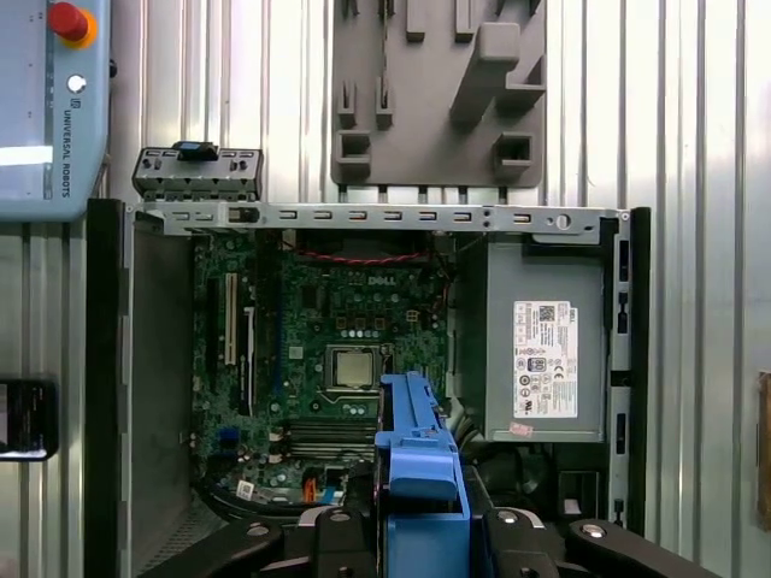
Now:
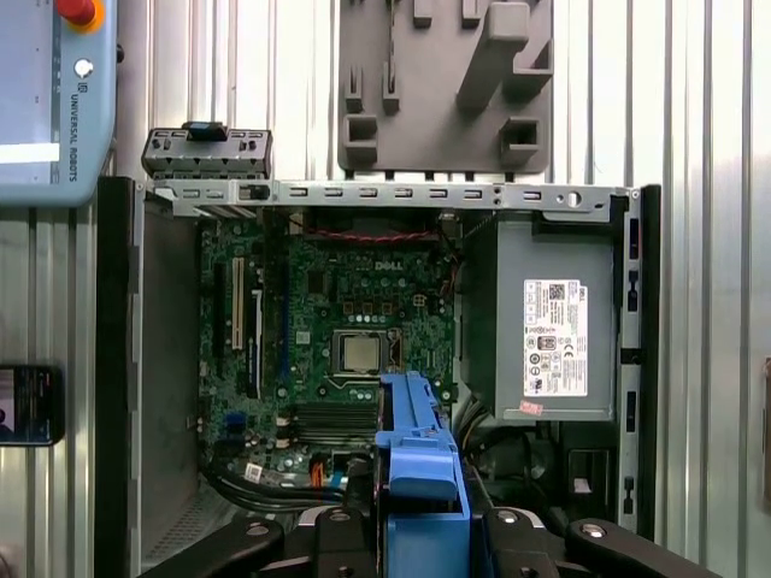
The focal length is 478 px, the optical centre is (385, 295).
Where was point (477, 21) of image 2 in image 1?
[470, 36]
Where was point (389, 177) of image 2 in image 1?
[382, 192]
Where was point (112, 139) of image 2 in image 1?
[105, 154]
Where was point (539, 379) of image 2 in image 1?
[528, 401]
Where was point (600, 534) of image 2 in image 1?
on the gripper
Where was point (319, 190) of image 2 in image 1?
[309, 213]
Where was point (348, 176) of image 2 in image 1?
[341, 191]
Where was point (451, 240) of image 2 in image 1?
[443, 256]
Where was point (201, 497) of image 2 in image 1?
[194, 512]
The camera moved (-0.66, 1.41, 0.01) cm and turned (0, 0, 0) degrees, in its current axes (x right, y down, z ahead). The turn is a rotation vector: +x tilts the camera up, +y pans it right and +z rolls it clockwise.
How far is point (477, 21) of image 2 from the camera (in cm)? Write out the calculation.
Same point in image 1: (470, 36)
Lens distortion: small
With the camera's turn undone = (470, 36) rotated by (0, 0, 0) degrees = (470, 36)
Disparity in y = 36 - 21 = 15 px
Pixels from centre = 36 - 295 = -259 px
Depth = (focal length * move down - pixels from centre * move ahead) / disparity = (478 * 1.41 - (-259) * 0.01) / 15 = (673.98 - (-2.59)) / 15 = 676.57 / 15 = 45.1 cm
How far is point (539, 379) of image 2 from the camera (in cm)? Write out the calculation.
Same point in image 1: (528, 401)
Lens distortion: small
With the camera's turn undone = (528, 401) rotated by (0, 0, 0) degrees = (528, 401)
Disparity in y = 401 - 379 = 22 px
Pixels from centre = 401 - 295 = 106 px
Depth = (focal length * move down - pixels from centre * move ahead) / disparity = (478 * 1.41 - 106 * 0.01) / 22 = (673.98 - 1.06) / 22 = 672.92 / 22 = 30.6 cm
